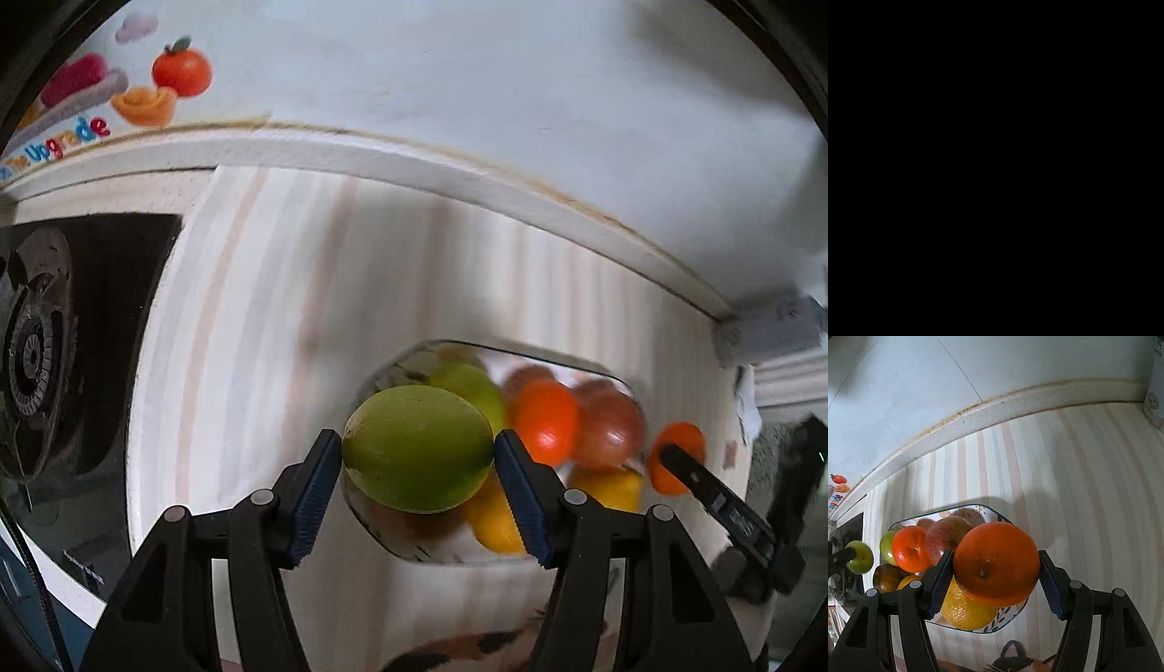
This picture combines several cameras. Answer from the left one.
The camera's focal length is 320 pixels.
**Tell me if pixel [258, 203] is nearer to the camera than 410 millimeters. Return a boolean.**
True

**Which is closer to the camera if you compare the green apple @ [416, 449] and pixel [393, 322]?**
From the camera's viewpoint, the closer of the green apple @ [416, 449] and pixel [393, 322] is the green apple @ [416, 449].

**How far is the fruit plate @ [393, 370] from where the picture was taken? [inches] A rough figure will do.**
The fruit plate @ [393, 370] sits 8 inches from the camera.

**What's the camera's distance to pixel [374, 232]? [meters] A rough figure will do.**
Pixel [374, 232] appears at a camera distance of 0.24 meters.

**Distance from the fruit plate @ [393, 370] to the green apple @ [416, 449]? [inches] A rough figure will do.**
The segment joining the green apple @ [416, 449] and the fruit plate @ [393, 370] has a length of 4 inches.

